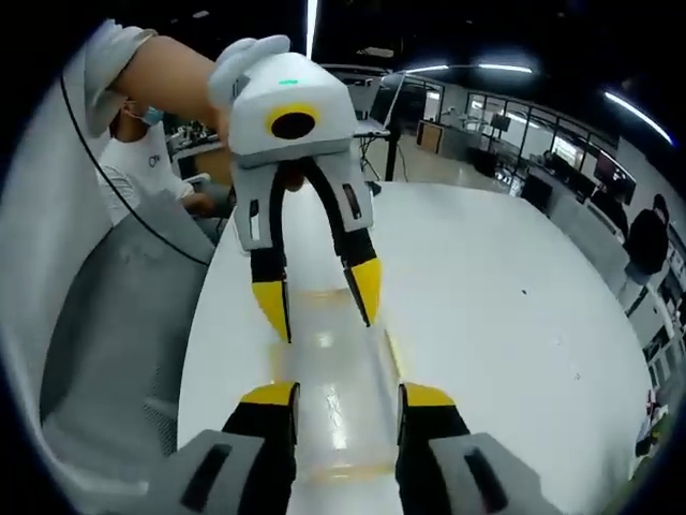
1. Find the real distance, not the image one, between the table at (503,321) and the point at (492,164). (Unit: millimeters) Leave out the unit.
4813
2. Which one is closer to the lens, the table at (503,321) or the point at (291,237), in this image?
table at (503,321)
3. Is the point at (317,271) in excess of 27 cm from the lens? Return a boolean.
true
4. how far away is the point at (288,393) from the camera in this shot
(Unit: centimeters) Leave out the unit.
9.2
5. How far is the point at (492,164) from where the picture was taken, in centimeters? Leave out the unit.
349.3
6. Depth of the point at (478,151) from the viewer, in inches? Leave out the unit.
147.1
